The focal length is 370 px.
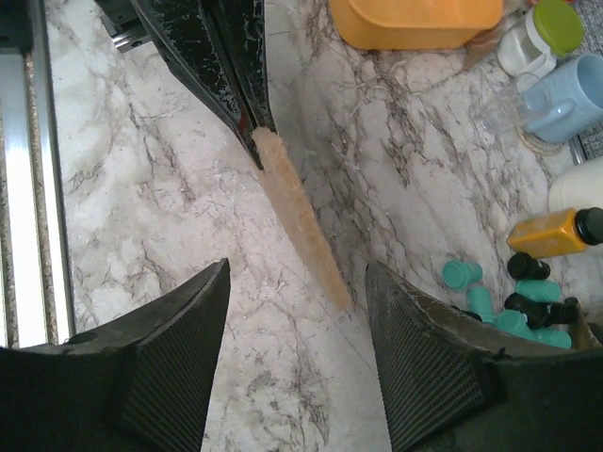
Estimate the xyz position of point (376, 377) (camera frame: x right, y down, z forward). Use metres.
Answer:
(0.081, 0.165, 0.408)

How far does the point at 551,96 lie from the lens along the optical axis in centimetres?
50.7

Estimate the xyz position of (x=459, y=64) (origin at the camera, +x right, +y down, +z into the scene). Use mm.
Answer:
(233, -245, 549)

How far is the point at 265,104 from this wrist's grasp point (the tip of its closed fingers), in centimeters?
8.7

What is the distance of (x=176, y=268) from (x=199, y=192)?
8.4cm

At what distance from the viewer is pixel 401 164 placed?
47.9cm

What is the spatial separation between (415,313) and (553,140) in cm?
59.0

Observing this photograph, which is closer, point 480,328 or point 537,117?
point 480,328

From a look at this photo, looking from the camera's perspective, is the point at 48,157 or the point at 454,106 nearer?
the point at 48,157

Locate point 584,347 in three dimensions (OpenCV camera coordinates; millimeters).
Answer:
(328, 139, 427)

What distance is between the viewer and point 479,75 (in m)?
0.557

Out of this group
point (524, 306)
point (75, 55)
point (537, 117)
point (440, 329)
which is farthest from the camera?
point (537, 117)

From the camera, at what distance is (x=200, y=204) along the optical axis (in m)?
0.392

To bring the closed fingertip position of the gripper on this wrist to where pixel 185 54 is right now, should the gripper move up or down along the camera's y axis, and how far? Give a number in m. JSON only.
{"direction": "up", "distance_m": 0.089}

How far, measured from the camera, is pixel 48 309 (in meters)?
0.331

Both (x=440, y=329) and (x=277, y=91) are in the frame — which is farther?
(x=277, y=91)

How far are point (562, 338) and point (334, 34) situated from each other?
0.480 meters

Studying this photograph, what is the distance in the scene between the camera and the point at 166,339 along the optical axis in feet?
0.263

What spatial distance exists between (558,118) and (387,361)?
517mm

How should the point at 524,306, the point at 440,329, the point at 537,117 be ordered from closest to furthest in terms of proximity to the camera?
the point at 440,329 → the point at 524,306 → the point at 537,117

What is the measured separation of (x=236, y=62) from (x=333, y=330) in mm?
311

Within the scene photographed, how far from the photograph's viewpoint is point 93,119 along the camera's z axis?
0.378 meters

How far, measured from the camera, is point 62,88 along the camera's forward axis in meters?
0.376

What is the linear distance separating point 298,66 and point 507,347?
46.0 centimetres

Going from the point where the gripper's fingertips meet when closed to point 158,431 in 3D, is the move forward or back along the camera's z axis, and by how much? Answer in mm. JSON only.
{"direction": "back", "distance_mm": 72}

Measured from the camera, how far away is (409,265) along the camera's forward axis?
0.451m

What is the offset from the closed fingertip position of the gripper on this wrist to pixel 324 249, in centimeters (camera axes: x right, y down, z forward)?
(1.6, -0.8, 3.5)
